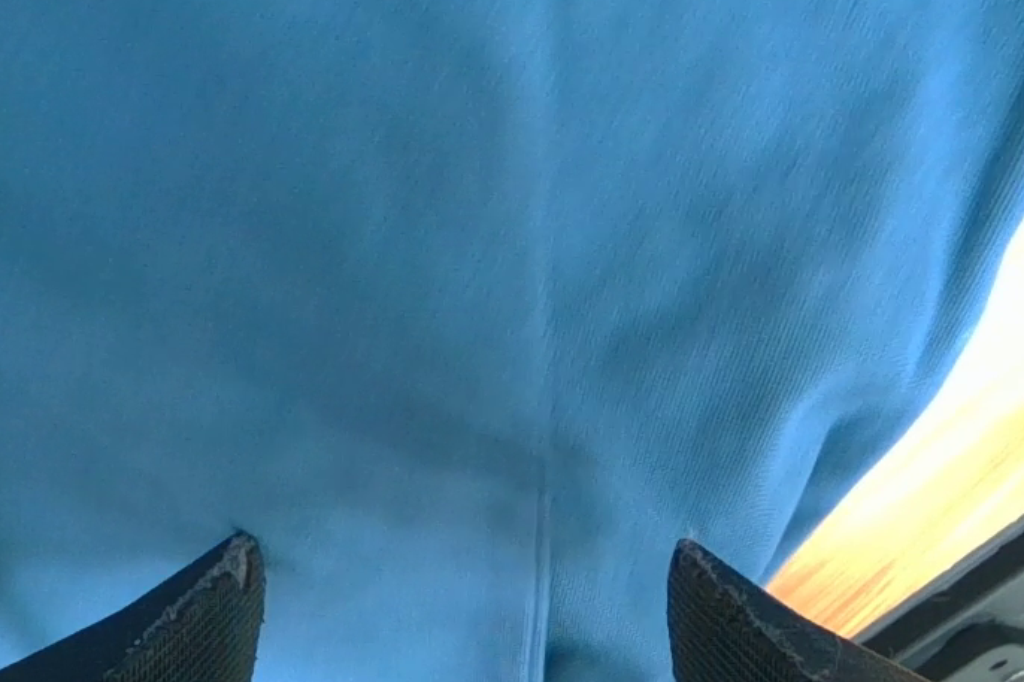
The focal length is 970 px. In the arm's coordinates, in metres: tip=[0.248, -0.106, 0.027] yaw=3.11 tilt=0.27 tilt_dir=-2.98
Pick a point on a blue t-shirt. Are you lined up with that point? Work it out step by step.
Blue t-shirt: at (411, 232)
Going straight down, the gripper lands at: (433, 472)
Gap right in the image ~ -0.001 m
Gap up in the image ~ 0.047 m
Image right, in the arm's axes = (cos(yaw), sin(yaw)) = (cos(3.11), sin(3.11)) = (-1.000, 0.032)
Image up, in the arm's axes = (-sin(yaw), cos(yaw)) = (-0.032, -1.000)
Move = gap right * image right + gap up * image up = -0.001 * (-1.000, 0.032) + 0.047 * (-0.032, -1.000) = (-0.001, -0.047) m
New position = tip + move = (0.248, -0.106) + (-0.001, -0.047) = (0.247, -0.153) m
Length of the move = sqrt((-0.001)**2 + (-0.047)**2) = 0.047 m
Lined up (within 0.02 m)? 0.047 >= 0.02, so no
